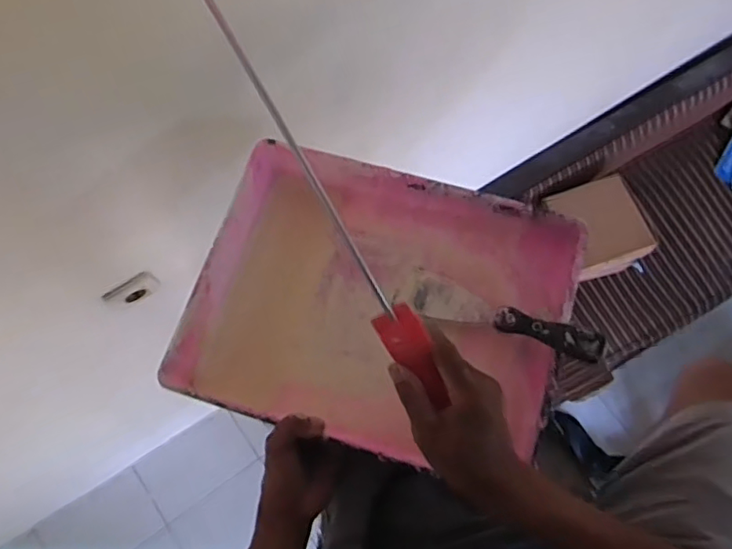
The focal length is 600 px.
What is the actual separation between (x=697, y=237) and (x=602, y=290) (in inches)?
22.80

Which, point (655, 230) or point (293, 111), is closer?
point (293, 111)

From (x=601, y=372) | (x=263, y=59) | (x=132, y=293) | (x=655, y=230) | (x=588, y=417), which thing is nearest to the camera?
(x=263, y=59)

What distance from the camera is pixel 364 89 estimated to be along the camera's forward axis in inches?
39.75

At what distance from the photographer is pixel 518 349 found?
0.59 m

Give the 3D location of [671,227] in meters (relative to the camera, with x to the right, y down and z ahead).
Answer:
(1.130, -0.176, 2.243)

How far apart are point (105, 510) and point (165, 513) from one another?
241 millimetres

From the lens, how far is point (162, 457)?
2.40m

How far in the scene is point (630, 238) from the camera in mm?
1954

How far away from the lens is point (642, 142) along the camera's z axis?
204.4cm

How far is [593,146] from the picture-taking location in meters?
1.96

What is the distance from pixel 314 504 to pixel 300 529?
2.4 cm

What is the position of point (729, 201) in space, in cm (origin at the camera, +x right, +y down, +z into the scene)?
(139.8, -28.0, 234.2)

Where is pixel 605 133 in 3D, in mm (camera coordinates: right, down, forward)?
(768, -452, 1944)

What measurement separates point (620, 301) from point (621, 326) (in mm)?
89

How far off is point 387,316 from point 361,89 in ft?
2.13

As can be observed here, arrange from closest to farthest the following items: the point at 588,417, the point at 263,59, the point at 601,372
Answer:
1. the point at 263,59
2. the point at 601,372
3. the point at 588,417

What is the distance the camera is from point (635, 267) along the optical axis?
217.7cm

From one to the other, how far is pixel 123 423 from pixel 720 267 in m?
2.42

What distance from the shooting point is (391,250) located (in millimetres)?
648

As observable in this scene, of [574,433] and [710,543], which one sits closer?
[710,543]

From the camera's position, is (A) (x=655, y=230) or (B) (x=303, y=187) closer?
(B) (x=303, y=187)

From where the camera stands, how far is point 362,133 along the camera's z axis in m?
1.05
